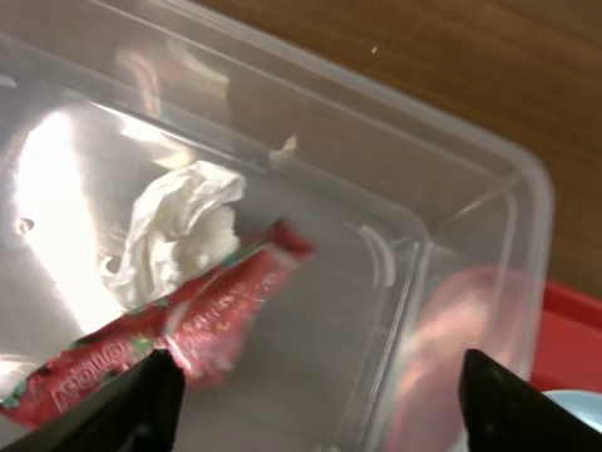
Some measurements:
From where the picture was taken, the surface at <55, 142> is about 238 mm away.
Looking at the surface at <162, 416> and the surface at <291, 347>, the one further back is the surface at <291, 347>.
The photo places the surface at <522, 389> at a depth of 69 mm.
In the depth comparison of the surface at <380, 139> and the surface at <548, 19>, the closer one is the surface at <380, 139>.
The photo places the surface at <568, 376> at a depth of 239 mm.
